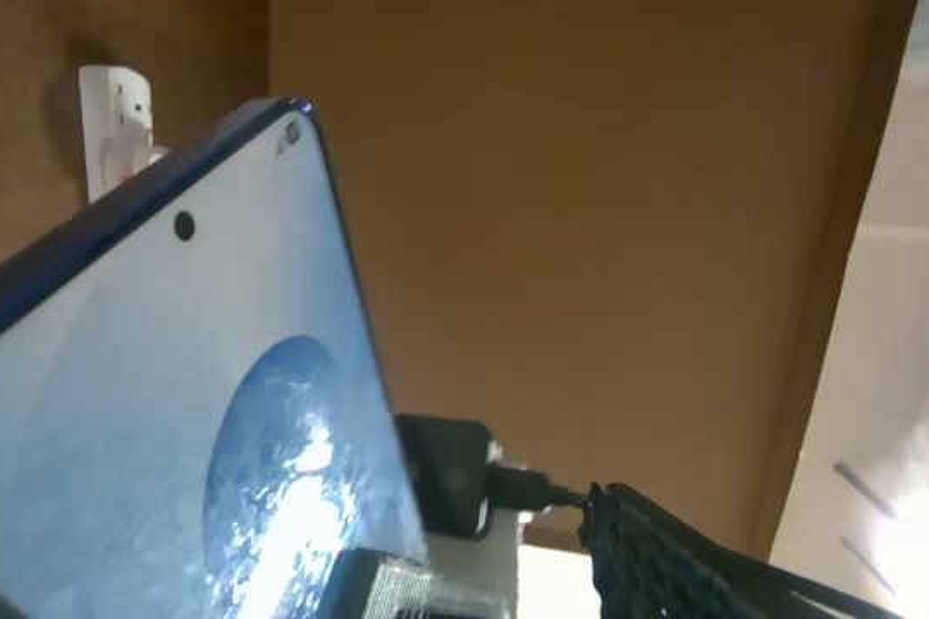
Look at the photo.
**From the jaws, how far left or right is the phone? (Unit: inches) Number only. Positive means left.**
1.1

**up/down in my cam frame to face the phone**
up

